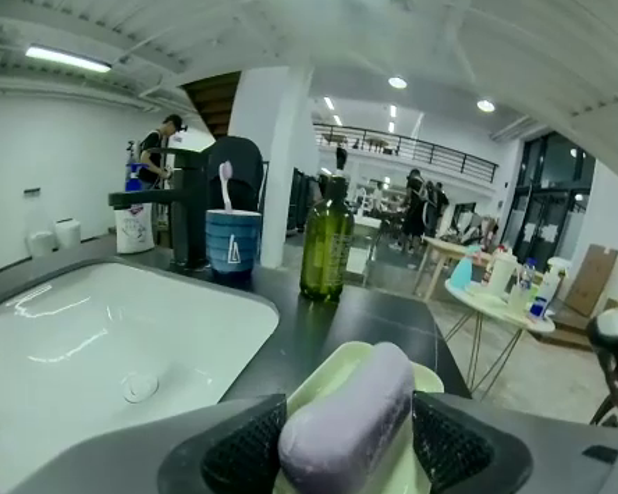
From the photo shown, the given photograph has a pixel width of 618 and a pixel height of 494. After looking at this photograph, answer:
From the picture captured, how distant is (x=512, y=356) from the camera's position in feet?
4.15

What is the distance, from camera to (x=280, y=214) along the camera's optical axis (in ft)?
8.33

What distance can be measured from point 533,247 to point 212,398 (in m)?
6.58

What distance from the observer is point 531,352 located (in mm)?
1301

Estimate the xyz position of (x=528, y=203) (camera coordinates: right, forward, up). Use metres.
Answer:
(5.777, 3.894, 1.539)

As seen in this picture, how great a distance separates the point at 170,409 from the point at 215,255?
0.20 metres

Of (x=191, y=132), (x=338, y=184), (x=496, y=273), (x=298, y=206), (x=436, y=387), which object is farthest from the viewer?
(x=191, y=132)

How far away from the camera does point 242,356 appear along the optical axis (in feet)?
0.51

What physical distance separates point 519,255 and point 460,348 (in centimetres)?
514.8

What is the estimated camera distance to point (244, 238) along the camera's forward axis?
28.0cm

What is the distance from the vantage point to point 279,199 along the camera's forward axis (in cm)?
245.8

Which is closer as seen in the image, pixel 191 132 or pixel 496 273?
pixel 496 273

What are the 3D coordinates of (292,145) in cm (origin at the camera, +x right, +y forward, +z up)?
(-20.8, 243.5, 118.1)

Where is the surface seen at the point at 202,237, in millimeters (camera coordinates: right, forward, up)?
(-176, 346, 20)

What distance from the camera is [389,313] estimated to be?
0.808 feet

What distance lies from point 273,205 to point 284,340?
7.874ft

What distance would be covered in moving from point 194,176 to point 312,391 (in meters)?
0.34

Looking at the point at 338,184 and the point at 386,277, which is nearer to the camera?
the point at 338,184

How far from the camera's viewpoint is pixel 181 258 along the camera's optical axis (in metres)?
0.33

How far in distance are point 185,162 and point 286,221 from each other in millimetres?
2349

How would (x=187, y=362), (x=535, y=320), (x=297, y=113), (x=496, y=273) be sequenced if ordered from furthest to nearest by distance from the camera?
1. (x=297, y=113)
2. (x=496, y=273)
3. (x=535, y=320)
4. (x=187, y=362)

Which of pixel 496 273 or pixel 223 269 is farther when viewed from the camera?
pixel 496 273

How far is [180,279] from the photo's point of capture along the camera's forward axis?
294 millimetres
